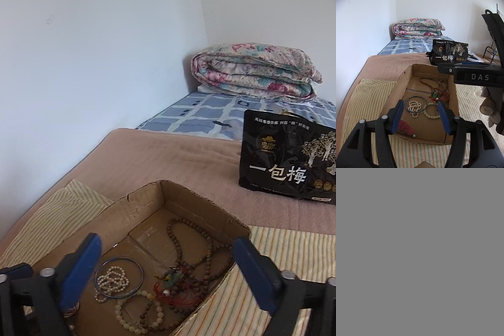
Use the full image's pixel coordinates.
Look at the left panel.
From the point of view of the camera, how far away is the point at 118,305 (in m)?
0.173

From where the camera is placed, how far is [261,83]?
83.4 cm

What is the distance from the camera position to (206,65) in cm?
90.7

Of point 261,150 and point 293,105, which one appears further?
point 293,105

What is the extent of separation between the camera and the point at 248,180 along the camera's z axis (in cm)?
32.3

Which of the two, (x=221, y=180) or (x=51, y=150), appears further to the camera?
(x=51, y=150)

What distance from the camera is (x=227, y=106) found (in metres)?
0.777

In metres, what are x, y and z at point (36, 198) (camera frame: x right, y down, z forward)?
(-0.348, 0.073, 0.389)

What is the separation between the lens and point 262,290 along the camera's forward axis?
0.211 ft

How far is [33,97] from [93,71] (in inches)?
8.27

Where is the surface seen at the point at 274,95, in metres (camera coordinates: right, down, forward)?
(0.580, -0.412, 0.835)

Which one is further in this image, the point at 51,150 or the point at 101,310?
the point at 51,150

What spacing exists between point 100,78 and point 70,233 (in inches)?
18.23

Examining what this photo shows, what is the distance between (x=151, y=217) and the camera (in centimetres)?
29.2

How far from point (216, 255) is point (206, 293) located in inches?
2.23

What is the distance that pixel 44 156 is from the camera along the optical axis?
1.308 feet

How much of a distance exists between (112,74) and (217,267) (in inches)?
24.16
